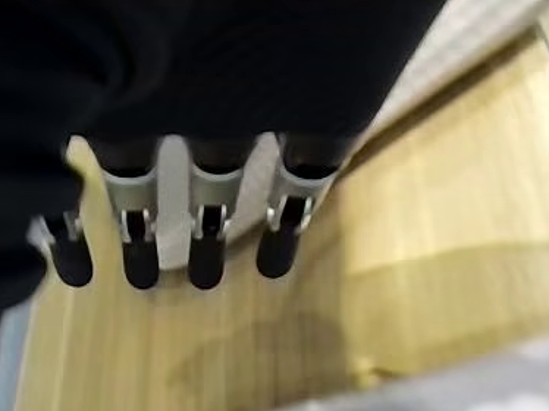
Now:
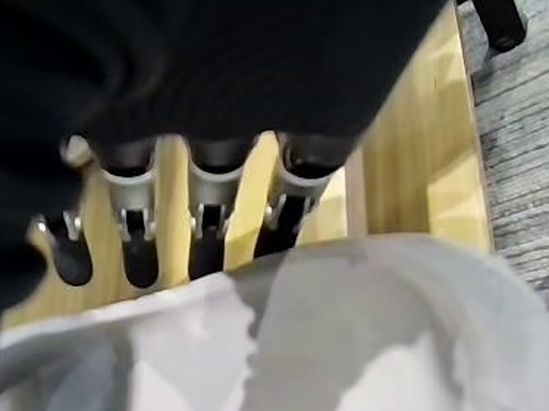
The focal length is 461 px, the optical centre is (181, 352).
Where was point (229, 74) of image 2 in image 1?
on the gripper
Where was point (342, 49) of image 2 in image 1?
on the gripper
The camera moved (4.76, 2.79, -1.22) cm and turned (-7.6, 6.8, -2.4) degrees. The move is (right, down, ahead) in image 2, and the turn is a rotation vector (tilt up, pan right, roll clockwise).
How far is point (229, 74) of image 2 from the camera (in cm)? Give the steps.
Match in image 1: it moves with the camera, so can't triangulate
Depth ≈ 6.6 cm
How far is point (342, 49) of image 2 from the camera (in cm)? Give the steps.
Match in image 1: it moves with the camera, so can't triangulate
Depth ≈ 6.5 cm
